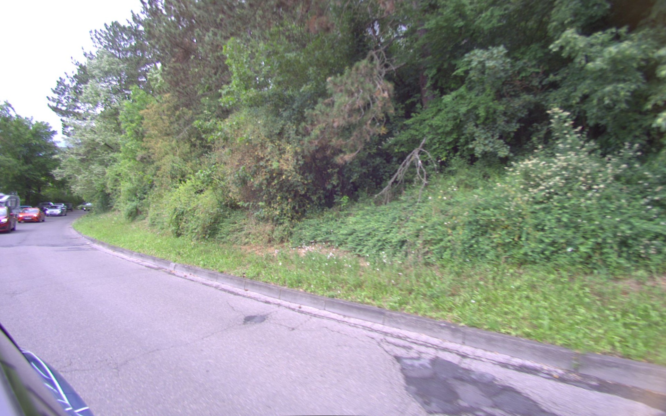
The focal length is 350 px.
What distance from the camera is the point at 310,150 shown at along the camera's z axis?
7879 millimetres

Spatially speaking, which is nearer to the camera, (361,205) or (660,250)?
(660,250)

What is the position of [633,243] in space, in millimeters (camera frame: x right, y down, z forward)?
(3827, 443, 4338)

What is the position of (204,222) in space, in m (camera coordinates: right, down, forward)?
(-3.52, 0.44, 9.89)

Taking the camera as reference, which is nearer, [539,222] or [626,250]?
[626,250]

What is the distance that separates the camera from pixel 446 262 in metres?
5.50

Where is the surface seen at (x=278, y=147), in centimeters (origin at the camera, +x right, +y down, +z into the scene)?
(-123, -141, 850)

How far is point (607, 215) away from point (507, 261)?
1.33m

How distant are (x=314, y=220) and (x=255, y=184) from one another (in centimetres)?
165

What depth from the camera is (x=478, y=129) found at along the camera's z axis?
6.98 metres

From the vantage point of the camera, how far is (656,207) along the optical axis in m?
4.55

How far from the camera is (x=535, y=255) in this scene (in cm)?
494

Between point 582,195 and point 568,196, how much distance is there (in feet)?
0.73

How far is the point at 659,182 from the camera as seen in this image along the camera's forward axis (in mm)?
4486

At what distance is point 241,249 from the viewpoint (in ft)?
29.2

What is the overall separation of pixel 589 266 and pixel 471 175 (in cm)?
317

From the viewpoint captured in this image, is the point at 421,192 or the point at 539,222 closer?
the point at 539,222

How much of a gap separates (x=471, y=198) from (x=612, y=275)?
2.44m

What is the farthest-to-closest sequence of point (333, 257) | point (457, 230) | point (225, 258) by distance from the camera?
point (225, 258) > point (333, 257) > point (457, 230)

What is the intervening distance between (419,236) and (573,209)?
7.31 feet

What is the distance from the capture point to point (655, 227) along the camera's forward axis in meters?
4.25

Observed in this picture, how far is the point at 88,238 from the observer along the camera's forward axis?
17.0m

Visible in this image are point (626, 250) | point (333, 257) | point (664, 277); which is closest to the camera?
point (664, 277)
